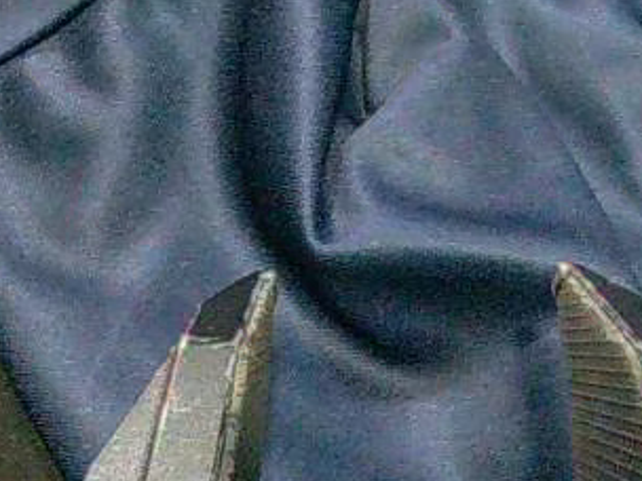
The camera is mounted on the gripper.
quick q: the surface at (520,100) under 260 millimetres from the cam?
yep
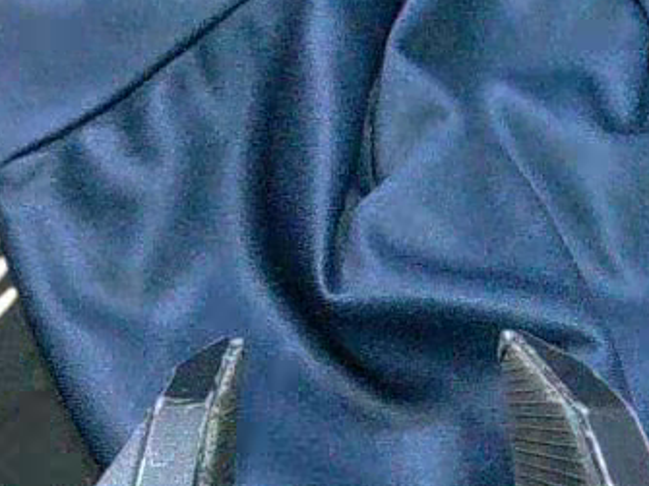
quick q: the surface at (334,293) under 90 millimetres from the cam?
nope
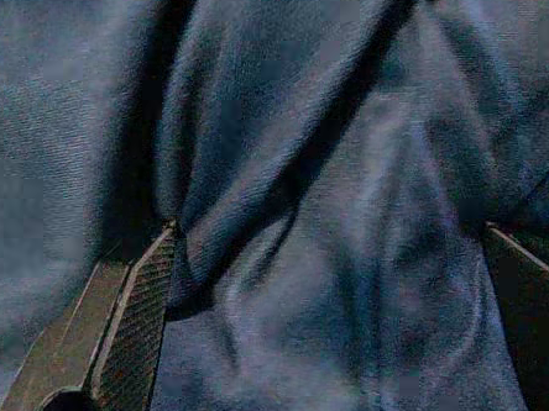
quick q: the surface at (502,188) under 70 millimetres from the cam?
nope
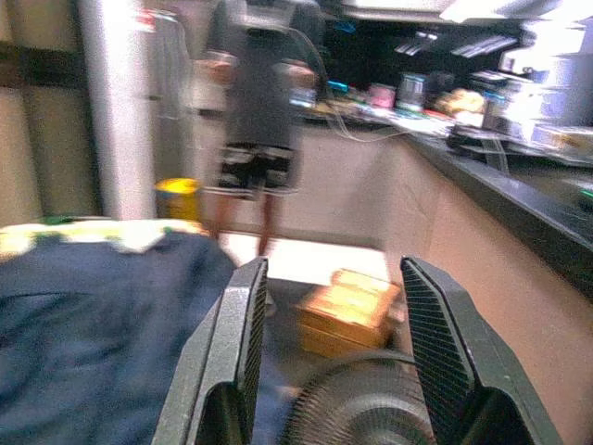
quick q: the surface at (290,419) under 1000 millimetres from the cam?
yep
